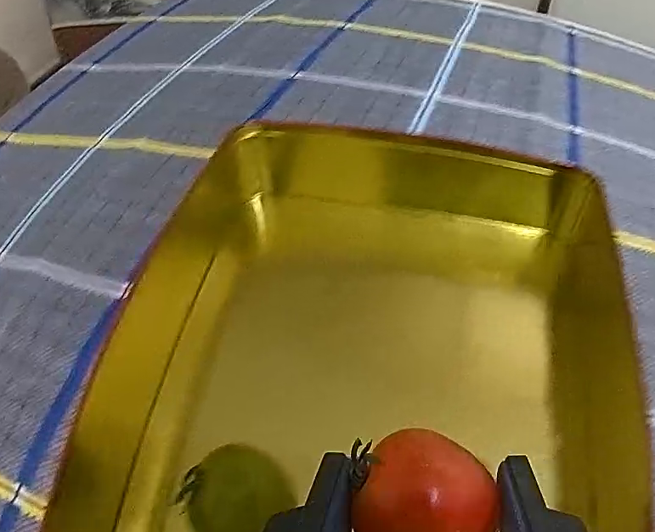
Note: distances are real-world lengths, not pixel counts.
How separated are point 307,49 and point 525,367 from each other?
0.322 m

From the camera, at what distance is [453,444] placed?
10.6 centimetres

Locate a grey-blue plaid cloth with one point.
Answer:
(379, 73)

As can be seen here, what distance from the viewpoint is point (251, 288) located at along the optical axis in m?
0.238

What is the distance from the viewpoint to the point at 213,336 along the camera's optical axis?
22.1cm

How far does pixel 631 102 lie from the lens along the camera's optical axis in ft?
1.204

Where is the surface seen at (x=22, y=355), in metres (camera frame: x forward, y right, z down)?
(0.221, -0.151, 0.037)

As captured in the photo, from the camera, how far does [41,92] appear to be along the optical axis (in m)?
0.404

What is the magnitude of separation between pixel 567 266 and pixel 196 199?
178mm

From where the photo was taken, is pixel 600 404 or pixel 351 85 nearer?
pixel 600 404

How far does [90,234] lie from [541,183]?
238 mm

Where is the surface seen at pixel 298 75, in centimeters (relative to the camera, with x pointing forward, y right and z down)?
(37.9, -2.6, -14.4)

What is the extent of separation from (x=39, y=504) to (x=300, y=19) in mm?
443

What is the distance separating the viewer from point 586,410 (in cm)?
18.9

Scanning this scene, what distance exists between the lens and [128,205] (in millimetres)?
286

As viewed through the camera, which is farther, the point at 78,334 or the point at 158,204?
the point at 158,204

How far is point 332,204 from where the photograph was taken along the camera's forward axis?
0.272 metres

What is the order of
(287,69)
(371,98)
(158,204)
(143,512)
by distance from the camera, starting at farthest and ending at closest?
(287,69), (371,98), (158,204), (143,512)
